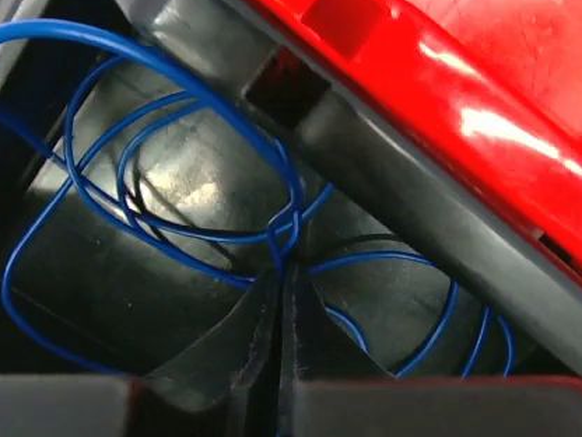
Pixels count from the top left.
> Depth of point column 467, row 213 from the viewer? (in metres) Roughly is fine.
0.07 m
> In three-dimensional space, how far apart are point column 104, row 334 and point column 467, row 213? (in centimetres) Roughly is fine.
13 cm
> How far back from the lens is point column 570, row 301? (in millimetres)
76 mm
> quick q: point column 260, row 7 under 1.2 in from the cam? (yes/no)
no
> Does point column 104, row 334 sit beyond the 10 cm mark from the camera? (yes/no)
yes
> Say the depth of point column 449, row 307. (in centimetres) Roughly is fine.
16 cm
